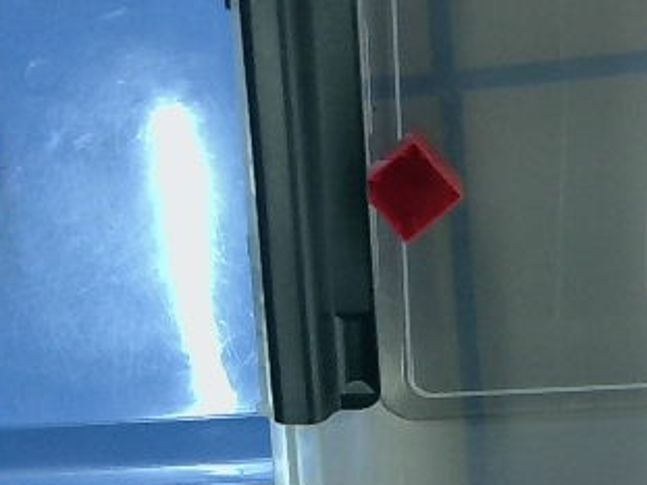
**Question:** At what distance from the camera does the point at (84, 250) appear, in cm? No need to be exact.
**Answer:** The camera is 46 cm from the point at (84, 250).

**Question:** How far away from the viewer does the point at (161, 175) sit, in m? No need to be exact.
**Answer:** Looks like 0.45 m.

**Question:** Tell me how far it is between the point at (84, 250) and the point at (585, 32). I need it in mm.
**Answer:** About 252 mm apart.

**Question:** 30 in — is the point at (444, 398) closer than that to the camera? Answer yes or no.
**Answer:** Yes.

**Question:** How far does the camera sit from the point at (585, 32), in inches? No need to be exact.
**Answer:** 17 in from the camera.

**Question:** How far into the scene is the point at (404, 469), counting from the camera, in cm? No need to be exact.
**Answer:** It's roughly 47 cm from the lens.

